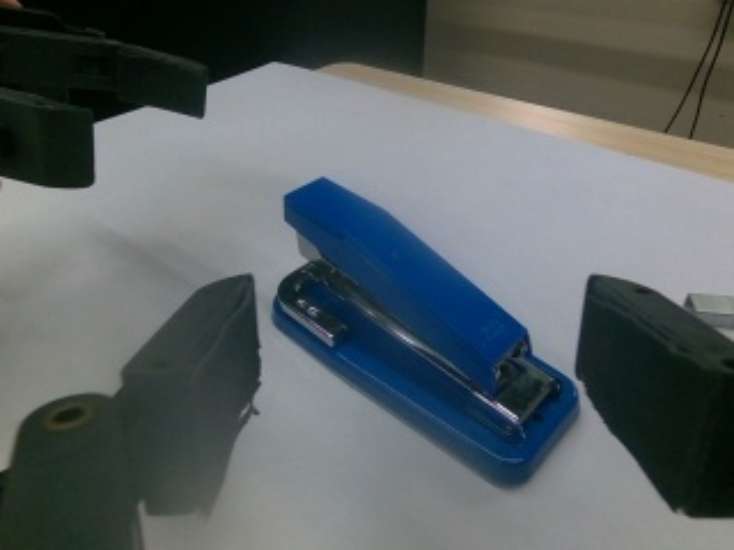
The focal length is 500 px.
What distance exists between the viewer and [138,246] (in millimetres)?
292

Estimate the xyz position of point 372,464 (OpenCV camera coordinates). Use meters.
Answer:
(0.002, 0.066, 0.173)

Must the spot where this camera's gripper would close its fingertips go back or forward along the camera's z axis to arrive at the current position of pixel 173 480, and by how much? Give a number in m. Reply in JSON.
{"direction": "back", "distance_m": 0.041}

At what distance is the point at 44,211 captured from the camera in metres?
0.33

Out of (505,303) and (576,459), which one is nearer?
(576,459)

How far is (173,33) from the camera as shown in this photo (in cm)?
80.8

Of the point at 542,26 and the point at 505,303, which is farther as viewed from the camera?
the point at 542,26

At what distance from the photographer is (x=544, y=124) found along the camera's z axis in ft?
1.43

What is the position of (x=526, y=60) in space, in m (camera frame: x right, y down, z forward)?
(0.455, -0.612, 1.410)

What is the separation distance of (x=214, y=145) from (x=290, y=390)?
263 mm

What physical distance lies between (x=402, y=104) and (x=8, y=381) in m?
0.35

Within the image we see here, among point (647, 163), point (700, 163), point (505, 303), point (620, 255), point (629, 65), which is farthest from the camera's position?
point (629, 65)

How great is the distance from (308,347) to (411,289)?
0.196ft

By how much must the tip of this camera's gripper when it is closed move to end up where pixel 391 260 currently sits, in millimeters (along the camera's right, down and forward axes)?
(-1, -12, 70)

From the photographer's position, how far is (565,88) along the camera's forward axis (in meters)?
1.38

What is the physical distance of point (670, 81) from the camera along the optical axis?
122.3 centimetres

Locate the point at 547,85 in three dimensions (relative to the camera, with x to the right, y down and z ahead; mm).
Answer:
(515, -541, 1411)

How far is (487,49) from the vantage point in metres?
1.47

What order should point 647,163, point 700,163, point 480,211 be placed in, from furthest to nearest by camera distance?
point 700,163 > point 647,163 > point 480,211

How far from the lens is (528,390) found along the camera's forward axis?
0.17 meters

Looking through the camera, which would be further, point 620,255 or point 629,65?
point 629,65

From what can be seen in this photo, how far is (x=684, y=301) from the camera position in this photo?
0.739ft

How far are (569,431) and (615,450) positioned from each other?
0.02 meters

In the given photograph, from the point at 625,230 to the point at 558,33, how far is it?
1280mm

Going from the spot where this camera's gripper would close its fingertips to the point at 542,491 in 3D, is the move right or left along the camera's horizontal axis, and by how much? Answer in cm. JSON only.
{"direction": "right", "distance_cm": 4.7}

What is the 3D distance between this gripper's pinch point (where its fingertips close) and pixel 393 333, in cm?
8.1

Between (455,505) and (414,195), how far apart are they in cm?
19.8
